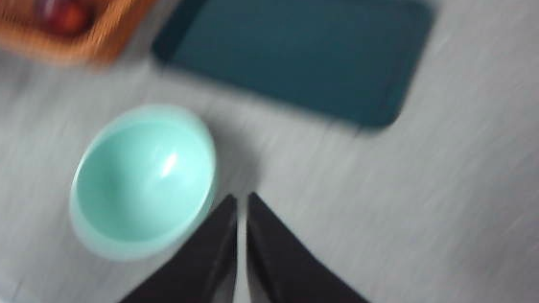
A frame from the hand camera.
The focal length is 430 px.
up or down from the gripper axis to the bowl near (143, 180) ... down
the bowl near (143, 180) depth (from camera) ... 396 mm
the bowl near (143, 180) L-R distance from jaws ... left by 89 mm
